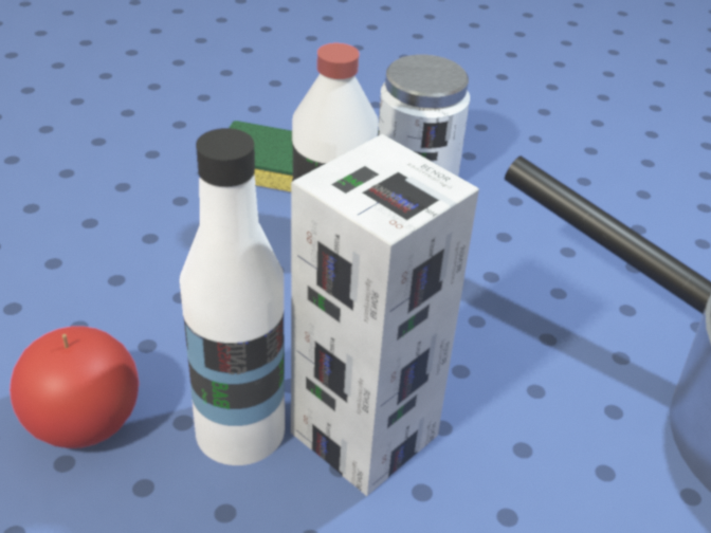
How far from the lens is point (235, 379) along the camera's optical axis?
1.794 feet

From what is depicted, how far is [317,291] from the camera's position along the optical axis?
1.697 feet

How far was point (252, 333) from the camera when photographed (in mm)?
526

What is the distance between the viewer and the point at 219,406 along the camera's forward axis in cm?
56.5

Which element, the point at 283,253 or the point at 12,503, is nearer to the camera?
the point at 12,503

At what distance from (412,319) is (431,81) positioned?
33.1cm

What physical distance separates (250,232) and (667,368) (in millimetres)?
361

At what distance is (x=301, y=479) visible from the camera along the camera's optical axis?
0.596m

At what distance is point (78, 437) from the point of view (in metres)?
0.572

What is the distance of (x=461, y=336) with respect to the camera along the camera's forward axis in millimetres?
702

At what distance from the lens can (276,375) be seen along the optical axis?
22.35 inches

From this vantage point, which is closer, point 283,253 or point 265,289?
point 265,289

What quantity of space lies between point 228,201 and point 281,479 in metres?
0.208

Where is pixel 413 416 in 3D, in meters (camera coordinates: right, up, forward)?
(0.037, -0.095, 0.578)

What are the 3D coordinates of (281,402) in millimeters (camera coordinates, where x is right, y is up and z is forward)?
(-48, -88, 594)

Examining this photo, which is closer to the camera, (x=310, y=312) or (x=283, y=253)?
(x=310, y=312)

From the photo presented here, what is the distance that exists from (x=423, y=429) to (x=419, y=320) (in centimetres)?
11.6
